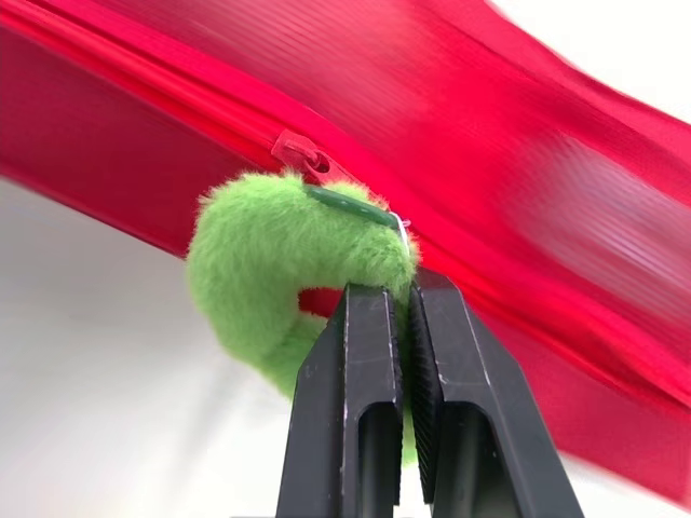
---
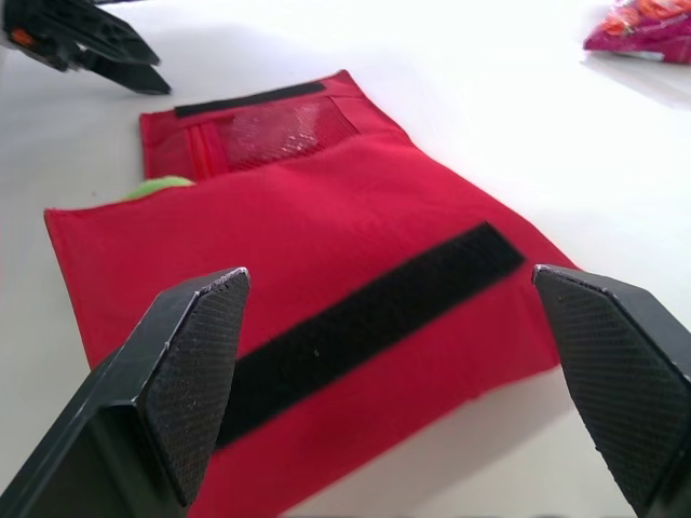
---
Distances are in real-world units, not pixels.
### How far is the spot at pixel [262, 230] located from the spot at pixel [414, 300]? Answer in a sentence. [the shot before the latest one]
Taking depth into account, the spot at pixel [262, 230] and the spot at pixel [414, 300] are 33 mm apart.

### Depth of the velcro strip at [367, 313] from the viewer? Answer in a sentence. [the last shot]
The camera is separated from the velcro strip at [367, 313] by 150 mm.

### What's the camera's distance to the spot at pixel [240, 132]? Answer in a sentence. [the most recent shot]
Measured from the camera, the spot at pixel [240, 132] is 309 mm away.

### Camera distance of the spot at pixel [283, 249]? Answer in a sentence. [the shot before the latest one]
Relative to the camera, the spot at pixel [283, 249] sits at a depth of 86 mm.

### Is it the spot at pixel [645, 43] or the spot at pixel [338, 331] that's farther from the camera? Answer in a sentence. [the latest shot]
Of the spot at pixel [645, 43] and the spot at pixel [338, 331], the more remote from the camera is the spot at pixel [645, 43].

